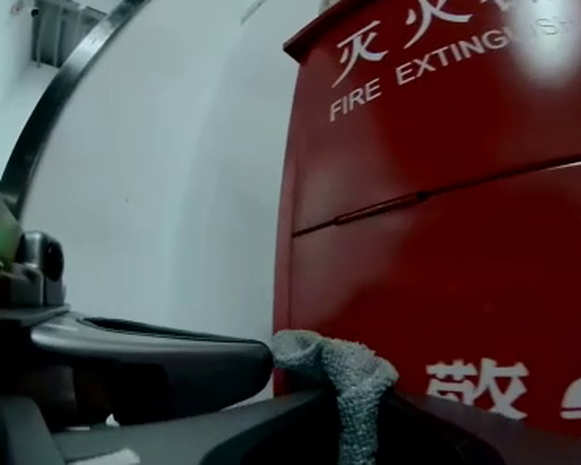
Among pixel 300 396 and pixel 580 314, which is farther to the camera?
pixel 300 396

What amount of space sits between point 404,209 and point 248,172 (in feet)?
1.36

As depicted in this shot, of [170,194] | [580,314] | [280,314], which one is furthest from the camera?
[170,194]

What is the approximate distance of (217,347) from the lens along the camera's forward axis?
0.09 metres

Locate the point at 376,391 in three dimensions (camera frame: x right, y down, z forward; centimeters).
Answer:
(3.2, 6.5, 7.9)

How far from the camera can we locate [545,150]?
58 millimetres

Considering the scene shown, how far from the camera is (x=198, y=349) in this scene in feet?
0.28

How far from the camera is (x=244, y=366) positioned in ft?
0.32

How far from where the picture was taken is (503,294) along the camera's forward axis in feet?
0.20

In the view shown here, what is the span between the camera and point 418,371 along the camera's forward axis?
77mm

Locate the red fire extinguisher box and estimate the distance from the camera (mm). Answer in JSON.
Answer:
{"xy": [555, 194], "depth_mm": 53}

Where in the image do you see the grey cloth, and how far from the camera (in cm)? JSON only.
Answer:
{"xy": [354, 388], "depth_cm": 8.2}

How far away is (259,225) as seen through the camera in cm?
45.1

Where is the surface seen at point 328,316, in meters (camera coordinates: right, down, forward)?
(0.019, 0.045, 0.122)

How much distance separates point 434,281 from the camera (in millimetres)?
83

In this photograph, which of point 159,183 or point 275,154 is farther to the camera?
point 275,154

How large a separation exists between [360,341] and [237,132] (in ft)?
1.66

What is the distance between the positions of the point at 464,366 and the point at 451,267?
41mm

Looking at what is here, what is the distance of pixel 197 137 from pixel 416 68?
0.48 metres
